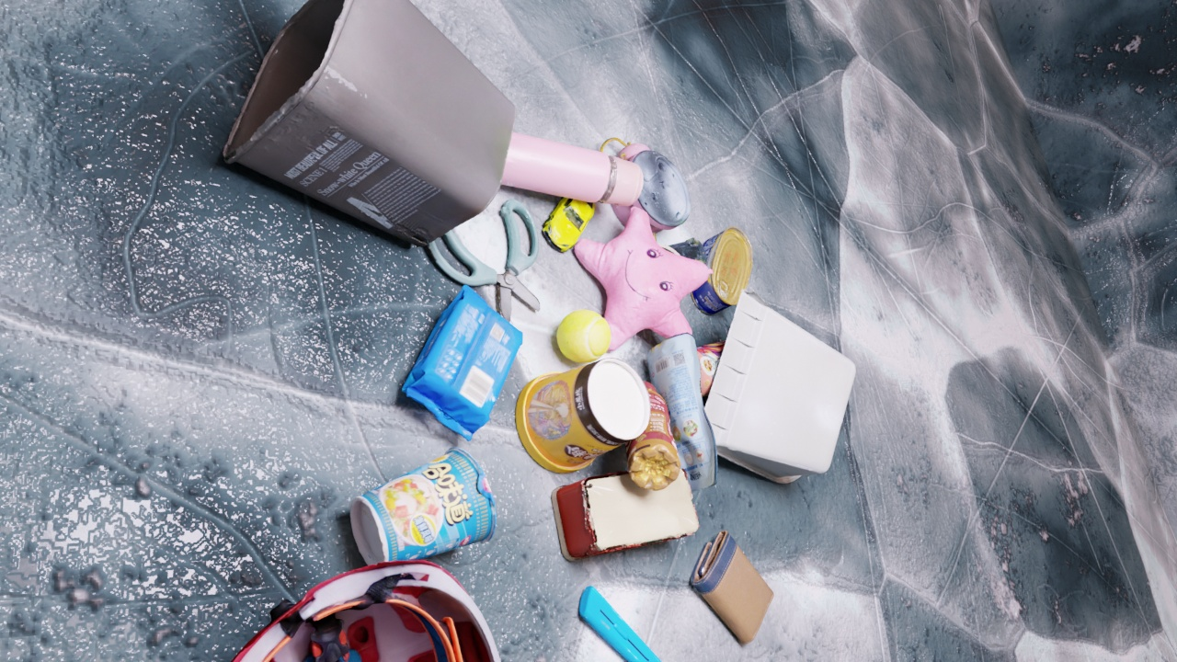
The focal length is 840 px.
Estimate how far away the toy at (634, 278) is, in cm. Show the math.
Edge pixels: (631, 205), (679, 335)
True size ≈ 18.2 cm
Size in the image = √((679 - 631)² + (335 - 205)²) = 139 px
Distance = focal length · true size / size in the image = 840 · 18.2 / 139 = 110.0 cm
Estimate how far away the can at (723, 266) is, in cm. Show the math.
Edge pixels: (731, 227), (714, 314)
True size ≈ 13.2 cm
Size in the image = √((731 - 714)² + (314 - 227)²) = 89 px
Distance = focal length · true size / size in the image = 840 · 13.2 / 89 = 124.6 cm
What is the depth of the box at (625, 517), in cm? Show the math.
Edge pixels: (556, 525), (693, 496)
True size ≈ 16.1 cm
Size in the image = √((693 - 556)² + (525 - 496)²) = 140 px
Distance = focal length · true size / size in the image = 840 · 16.1 / 140 = 96.6 cm
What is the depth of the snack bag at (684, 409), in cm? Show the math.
Edge pixels: (667, 338), (696, 490)
True size ≈ 19.3 cm
Size in the image = √((696 - 667)² + (490 - 338)²) = 155 px
Distance = focal length · true size / size in the image = 840 · 19.3 / 155 = 104.6 cm
